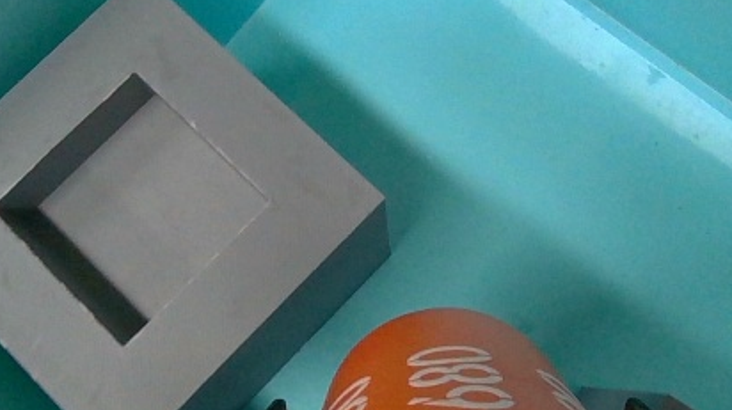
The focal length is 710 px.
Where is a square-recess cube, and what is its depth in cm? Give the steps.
Position in the image: (143, 224)
Endpoints: (12, 352), (281, 104)
Apparent size = √((281 − 12)² + (352 − 104)²) = 366 px
Actual size ≈ 8.8 cm
Depth = focal length × actual size / apparent size = 710 × 8.8 / 366 = 17.1 cm
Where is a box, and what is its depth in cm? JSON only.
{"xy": [629, 73], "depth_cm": 25.6}
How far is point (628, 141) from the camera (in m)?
0.252
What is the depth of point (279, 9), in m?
0.267
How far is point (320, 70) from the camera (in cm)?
26.2
